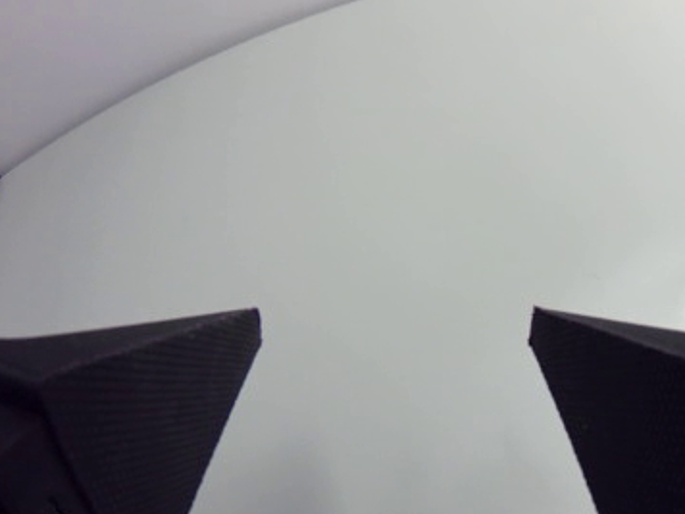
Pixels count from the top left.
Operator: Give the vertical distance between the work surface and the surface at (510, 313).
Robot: 0.000 m.
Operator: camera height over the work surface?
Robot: 0.230 m.
